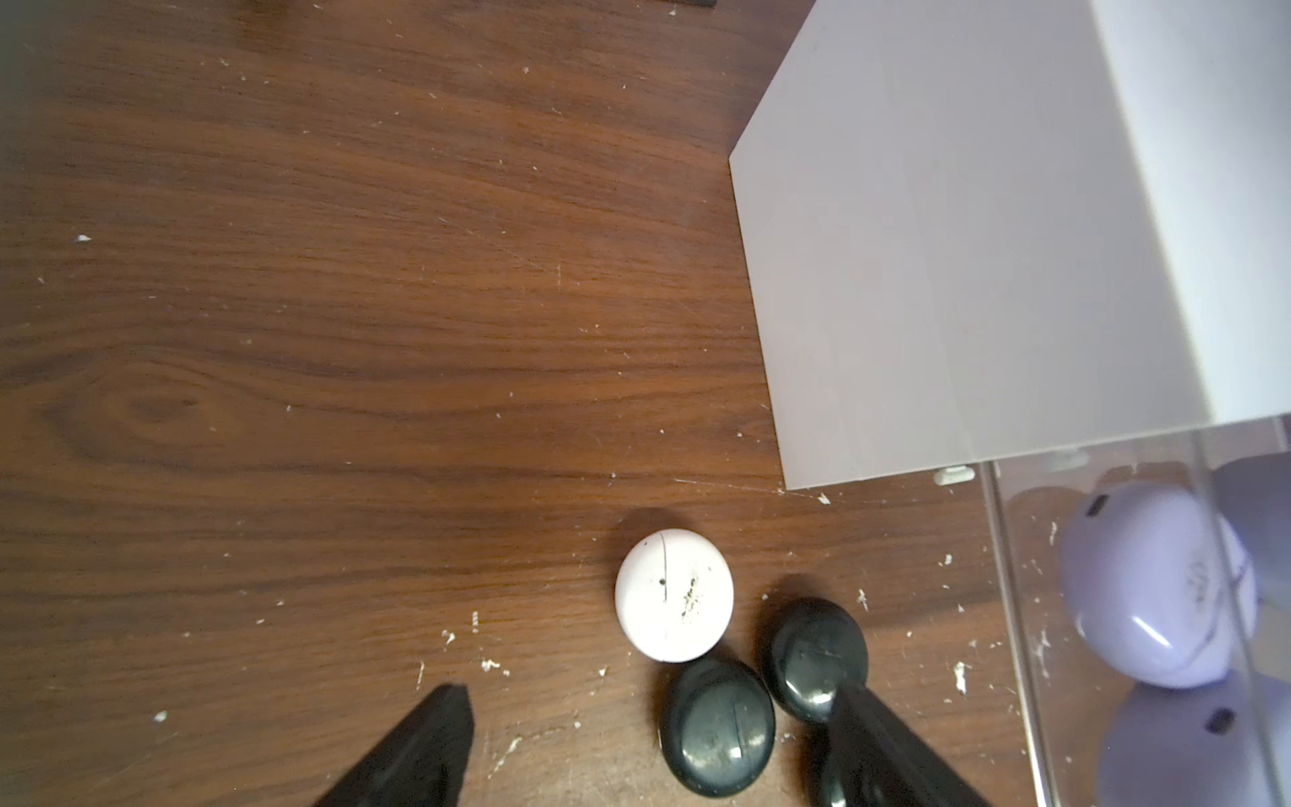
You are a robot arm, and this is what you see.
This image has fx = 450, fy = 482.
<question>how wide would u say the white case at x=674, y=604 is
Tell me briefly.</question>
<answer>The white case at x=674, y=604 measures 4.9 cm across.</answer>
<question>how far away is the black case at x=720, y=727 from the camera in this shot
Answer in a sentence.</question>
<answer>The distance between the lens and the black case at x=720, y=727 is 17.4 cm.</answer>
